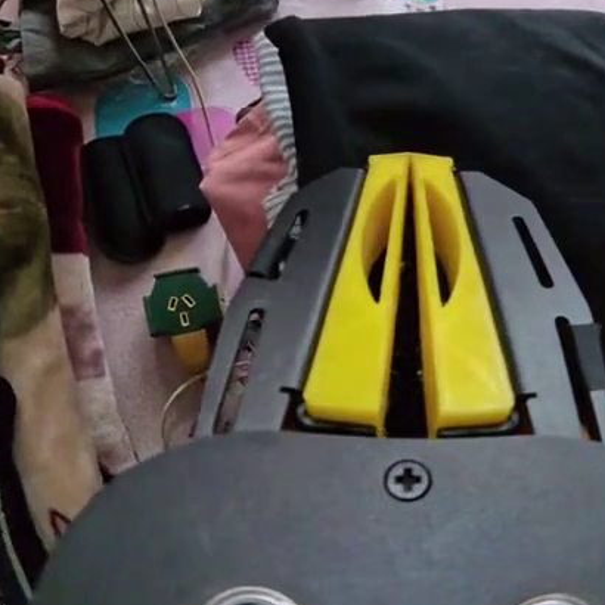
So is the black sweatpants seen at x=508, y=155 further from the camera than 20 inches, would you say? no
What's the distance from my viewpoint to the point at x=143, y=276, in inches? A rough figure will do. 20 inches
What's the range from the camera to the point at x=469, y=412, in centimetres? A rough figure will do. 7 centimetres
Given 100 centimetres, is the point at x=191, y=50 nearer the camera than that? yes
